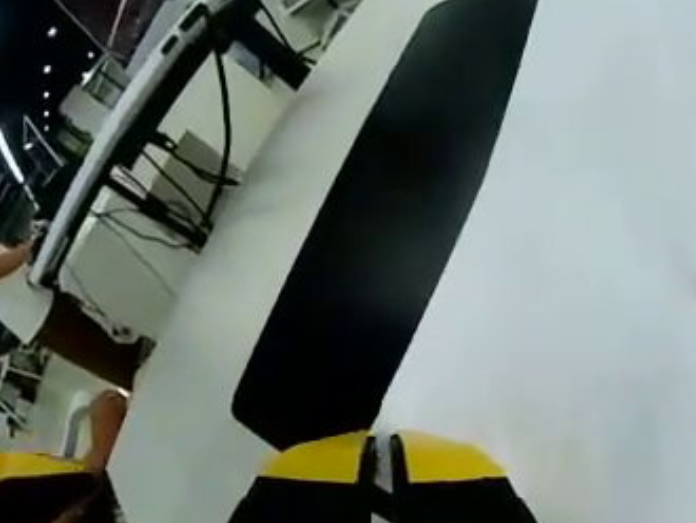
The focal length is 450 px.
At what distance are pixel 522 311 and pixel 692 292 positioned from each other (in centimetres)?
5.3

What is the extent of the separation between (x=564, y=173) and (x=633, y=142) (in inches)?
1.11

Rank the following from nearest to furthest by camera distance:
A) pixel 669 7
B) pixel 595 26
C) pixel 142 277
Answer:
1. pixel 669 7
2. pixel 595 26
3. pixel 142 277

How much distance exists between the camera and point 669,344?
87 millimetres

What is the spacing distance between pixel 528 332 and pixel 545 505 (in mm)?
51

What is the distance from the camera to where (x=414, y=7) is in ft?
1.107

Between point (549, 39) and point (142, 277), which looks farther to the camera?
point (142, 277)

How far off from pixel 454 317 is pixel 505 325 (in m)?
0.021

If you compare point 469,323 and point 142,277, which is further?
point 142,277

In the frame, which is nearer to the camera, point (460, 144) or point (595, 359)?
point (595, 359)

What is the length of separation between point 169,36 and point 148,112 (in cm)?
6.2

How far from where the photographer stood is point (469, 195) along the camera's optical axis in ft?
0.568

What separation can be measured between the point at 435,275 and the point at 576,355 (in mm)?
68

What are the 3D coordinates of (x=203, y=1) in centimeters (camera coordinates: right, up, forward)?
(-11.3, 19.6, 28.5)

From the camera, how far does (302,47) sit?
3.070 metres

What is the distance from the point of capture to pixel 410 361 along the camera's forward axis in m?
0.150

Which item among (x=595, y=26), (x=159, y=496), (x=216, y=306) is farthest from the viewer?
(x=216, y=306)

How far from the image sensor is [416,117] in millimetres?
235

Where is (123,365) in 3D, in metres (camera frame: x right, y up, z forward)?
(-1.096, -0.514, 1.932)

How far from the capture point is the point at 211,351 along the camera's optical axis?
269mm

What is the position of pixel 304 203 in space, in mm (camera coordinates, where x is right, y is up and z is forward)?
(-27, 36, 279)

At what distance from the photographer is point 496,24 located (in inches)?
8.99

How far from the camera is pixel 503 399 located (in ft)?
0.382
